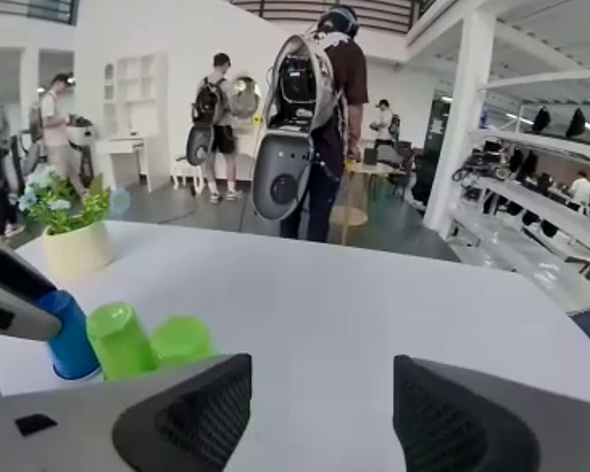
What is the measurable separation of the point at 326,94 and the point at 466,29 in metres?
2.208

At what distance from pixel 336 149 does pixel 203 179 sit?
265.1 cm

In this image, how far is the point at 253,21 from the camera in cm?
264.6

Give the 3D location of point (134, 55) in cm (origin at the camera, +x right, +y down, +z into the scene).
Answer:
(-233.1, -252.4, 272.1)

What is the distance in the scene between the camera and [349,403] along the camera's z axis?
0.210 m

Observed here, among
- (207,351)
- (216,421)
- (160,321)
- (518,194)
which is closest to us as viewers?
(216,421)

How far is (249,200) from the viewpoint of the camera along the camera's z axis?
3.095m

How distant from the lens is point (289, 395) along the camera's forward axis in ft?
0.715

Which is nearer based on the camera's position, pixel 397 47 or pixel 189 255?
pixel 189 255

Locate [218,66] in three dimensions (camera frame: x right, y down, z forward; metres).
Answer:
(-0.895, -1.888, 2.403)

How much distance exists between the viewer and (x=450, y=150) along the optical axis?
2.117 m

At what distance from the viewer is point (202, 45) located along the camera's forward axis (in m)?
2.783

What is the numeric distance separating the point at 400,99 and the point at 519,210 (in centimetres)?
374.9

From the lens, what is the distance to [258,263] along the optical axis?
17.07 inches

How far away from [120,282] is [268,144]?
103.1 centimetres

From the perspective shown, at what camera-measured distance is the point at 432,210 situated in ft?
8.091

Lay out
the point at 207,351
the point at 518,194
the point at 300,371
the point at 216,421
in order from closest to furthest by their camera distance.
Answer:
1. the point at 216,421
2. the point at 207,351
3. the point at 300,371
4. the point at 518,194

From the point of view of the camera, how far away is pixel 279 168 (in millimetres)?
1258

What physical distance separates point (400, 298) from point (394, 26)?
528.2cm

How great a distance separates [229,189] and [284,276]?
2857 mm

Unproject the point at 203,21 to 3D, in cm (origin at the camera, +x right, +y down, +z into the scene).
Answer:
(-130.4, -288.0, 262.6)

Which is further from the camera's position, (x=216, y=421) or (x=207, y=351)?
(x=207, y=351)

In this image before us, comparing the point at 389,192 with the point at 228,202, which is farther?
the point at 389,192
